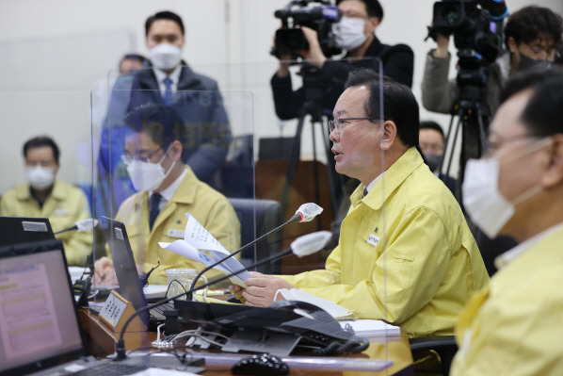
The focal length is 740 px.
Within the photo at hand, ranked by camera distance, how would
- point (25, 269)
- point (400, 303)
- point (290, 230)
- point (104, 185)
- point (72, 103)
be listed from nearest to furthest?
point (25, 269), point (400, 303), point (290, 230), point (104, 185), point (72, 103)

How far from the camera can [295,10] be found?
3.27 metres

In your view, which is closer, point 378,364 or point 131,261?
point 378,364

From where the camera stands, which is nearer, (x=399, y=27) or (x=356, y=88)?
(x=356, y=88)

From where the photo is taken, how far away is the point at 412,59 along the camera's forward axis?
10.1 feet

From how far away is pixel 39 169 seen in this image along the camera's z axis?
4.07 metres

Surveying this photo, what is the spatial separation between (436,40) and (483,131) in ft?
1.51

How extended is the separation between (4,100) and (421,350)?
11.2 ft

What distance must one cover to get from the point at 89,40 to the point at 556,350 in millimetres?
4141

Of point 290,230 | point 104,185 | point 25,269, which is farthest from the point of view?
point 104,185

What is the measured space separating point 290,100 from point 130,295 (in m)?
1.37

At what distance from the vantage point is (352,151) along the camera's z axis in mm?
2019

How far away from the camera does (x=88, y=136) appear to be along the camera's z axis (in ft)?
14.2

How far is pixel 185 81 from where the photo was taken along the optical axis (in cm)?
342

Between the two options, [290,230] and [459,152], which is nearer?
[290,230]

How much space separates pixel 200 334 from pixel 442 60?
1962 mm

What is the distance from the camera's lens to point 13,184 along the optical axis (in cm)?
428

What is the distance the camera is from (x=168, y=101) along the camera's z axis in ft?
9.59

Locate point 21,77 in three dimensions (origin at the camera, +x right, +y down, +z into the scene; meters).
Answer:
(-1.58, -0.67, 4.48)

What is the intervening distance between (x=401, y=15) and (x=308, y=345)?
12.0 ft

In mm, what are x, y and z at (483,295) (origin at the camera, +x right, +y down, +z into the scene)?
(341, 181, 1245)

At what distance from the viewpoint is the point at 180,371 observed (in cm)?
144

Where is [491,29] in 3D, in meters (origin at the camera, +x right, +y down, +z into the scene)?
(0.90, -0.68, 3.16)
